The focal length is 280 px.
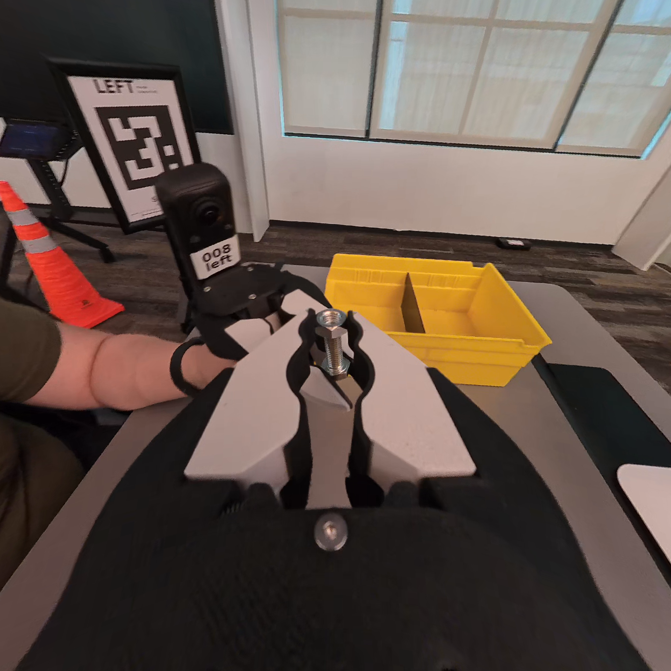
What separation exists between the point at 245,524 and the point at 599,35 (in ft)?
10.912

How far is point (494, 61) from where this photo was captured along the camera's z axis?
2033 millimetres

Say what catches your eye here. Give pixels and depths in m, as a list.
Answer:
- table (538, 419): 0.379 m
- nut (329, 320): 0.150 m
- yellow bin (472, 348): 0.358 m

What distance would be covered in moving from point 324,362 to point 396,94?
2.796 metres

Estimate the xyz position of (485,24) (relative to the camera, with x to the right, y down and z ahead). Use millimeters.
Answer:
(1023, -2124, 1924)

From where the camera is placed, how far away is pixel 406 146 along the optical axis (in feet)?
7.635

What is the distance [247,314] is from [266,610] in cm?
19.0

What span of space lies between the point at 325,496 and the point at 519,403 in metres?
0.298

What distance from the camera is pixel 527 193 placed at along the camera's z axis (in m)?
2.488

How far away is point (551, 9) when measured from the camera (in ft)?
6.107

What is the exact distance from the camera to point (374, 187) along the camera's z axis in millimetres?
2541

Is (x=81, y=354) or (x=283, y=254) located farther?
(x=283, y=254)

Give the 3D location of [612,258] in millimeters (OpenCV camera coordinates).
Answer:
(2578, -720, 2618)

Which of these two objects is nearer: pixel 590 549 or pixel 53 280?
pixel 590 549

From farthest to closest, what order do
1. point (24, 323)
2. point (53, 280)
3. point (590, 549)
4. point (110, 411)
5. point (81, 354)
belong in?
1. point (53, 280)
2. point (110, 411)
3. point (81, 354)
4. point (24, 323)
5. point (590, 549)

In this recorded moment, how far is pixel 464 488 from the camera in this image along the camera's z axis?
6.1 centimetres

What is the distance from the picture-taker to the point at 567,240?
271.8 centimetres

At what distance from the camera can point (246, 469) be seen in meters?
0.064
